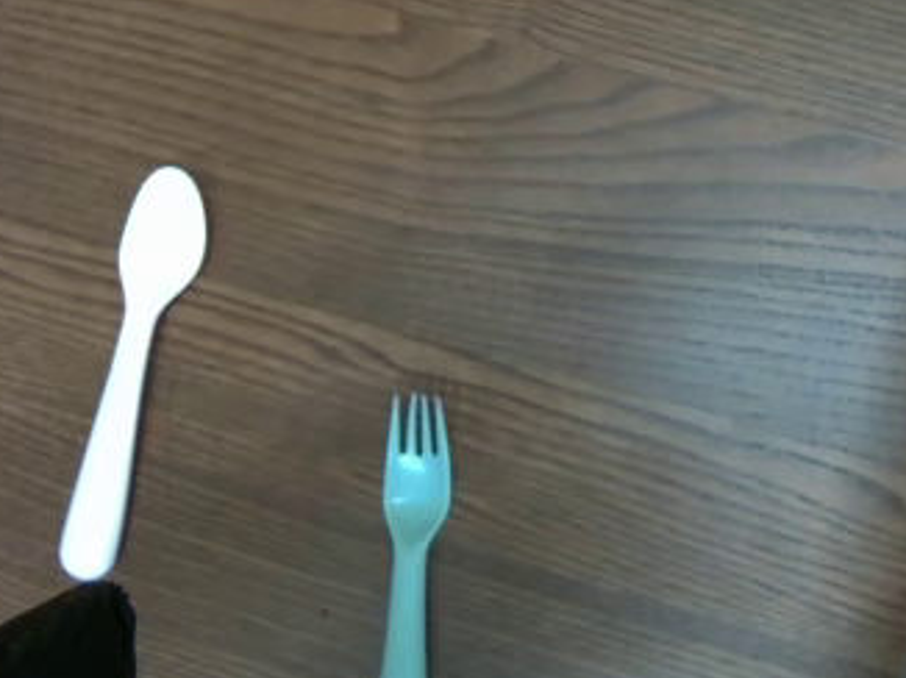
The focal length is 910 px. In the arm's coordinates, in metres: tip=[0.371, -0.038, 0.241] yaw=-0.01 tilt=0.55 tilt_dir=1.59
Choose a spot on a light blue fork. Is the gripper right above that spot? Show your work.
Light blue fork: pixel (418, 462)
Where the gripper would land: (592, 463)
Gap right in the picture ~ -0.065 m
Gap up in the picture ~ -0.001 m
Picture right, in the arm's axes = (cos(yaw), sin(yaw)) = (cos(-0.01), sin(-0.01)) = (1.000, -0.010)
Picture up, in the arm's axes = (-sin(yaw), cos(yaw)) = (0.010, 1.000)
Move = gap right * picture right + gap up * picture up = -0.065 * (1.000, -0.010) + (-0.001) * (0.010, 1.000) = (-0.065, 0.000) m
Target = tip + move = (0.371, -0.038) + (-0.065, 0.000) = (0.306, -0.038) m
Length of the move = sqrt((-0.065)**2 + 0.000**2) = 0.065 m
Lined up (within 0.02 m)? 0.065 >= 0.02, so no
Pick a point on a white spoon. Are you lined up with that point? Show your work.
White spoon: pixel (165, 229)
Where the gripper would land: (592, 463)
Gap right in the picture ~ -0.166 m
Gap up in the picture ~ 0.087 m
Picture right, in the arm's axes = (cos(yaw), sin(yaw)) = (cos(-0.01), sin(-0.01)) = (1.000, -0.010)
Picture up, in the arm's axes = (-sin(yaw), cos(yaw)) = (0.010, 1.000)
Move = gap right * picture right + gap up * picture up = -0.166 * (1.000, -0.010) + 0.087 * (0.010, 1.000) = (-0.165, 0.089) m
Target = tip + move = (0.371, -0.038) + (-0.165, 0.089) = (0.206, 0.051) m
Length of the move = sqrt((-0.165)**2 + 0.089**2) = 0.187 m
Lined up (within 0.02 m)? 0.187 >= 0.02, so no
